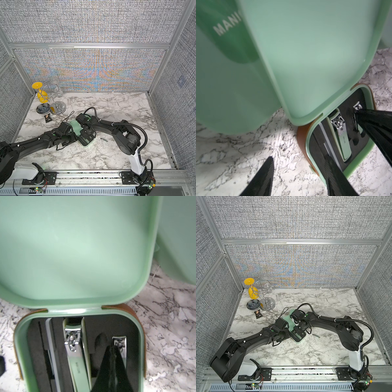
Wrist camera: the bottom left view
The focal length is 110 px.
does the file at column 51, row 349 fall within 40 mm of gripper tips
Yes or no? no
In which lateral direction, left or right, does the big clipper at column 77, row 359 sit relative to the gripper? left
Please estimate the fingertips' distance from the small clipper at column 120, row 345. 1 cm
